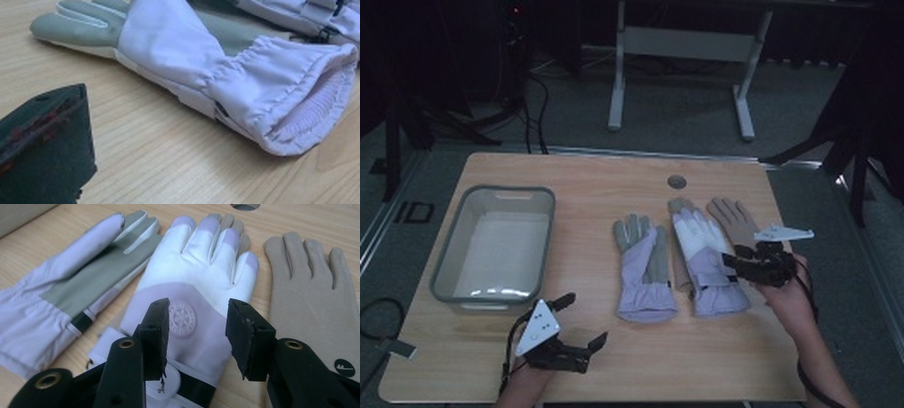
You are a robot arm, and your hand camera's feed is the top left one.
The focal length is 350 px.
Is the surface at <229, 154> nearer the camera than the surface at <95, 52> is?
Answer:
Yes
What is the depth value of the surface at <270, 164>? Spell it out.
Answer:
Seven inches
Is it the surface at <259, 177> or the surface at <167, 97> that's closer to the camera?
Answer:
The surface at <259, 177>
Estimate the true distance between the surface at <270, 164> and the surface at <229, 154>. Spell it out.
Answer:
One inch
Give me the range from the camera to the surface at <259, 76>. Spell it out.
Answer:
Eight inches
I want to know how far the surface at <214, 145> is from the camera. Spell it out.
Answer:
Eight inches
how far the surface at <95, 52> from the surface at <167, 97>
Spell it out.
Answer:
Three inches
